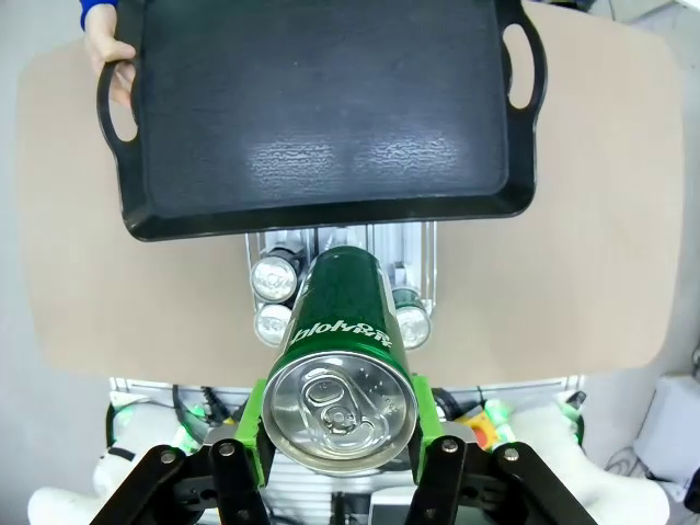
Q1. So how far away from us is pixel x=558, y=217 in this picture? Measure in metres. No need to be exact.
A1. Around 0.53 m.

Q2. I want to know how far pixel x=244, y=76 is from the camera. Measure in metres. No need to be exact.
A2. Around 0.33 m.

Q3. From this vantage point, how far off is pixel x=408, y=116? Measure in metres. No need to be exact.
A3. Around 0.34 m.

Q4. When you look at this photo, can you tell me which of the two, pixel x=560, y=223 or pixel x=306, y=209, is positioned farther away from the camera that took it?
A4. Pixel x=560, y=223.

Q5. what is distance between pixel x=558, y=217 and pixel x=244, y=76
Measure in metres. No need to be exact.
A5. Around 0.46 m.

Q6. distance from camera to pixel x=149, y=168? Measure in metres. No need to be exact.
A6. Around 0.35 m.

Q7. How far does pixel x=249, y=177 lie from the point of view of this shot? Measure in metres. No need to be exact.
A7. Around 0.35 m.

Q8. Could you tell me how far apart pixel x=408, y=116 and pixel x=560, y=223 really are? Measure in metres. No need to be exact.
A8. Around 0.33 m.

